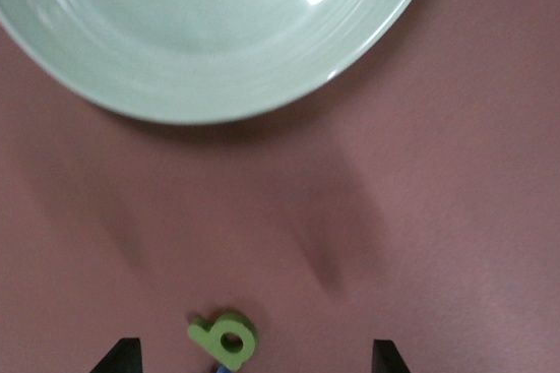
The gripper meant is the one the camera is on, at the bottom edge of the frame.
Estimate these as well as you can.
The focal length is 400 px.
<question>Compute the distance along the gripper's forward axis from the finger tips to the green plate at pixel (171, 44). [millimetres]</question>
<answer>The forward offset of the green plate at pixel (171, 44) from the gripper's fingertips along the tool axis is 19 mm.</answer>
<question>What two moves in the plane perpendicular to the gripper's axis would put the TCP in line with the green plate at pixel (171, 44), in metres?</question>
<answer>To line the gripper up with the green plate at pixel (171, 44) in its own frame, it should move 0.038 m left and 0.135 m up.</answer>
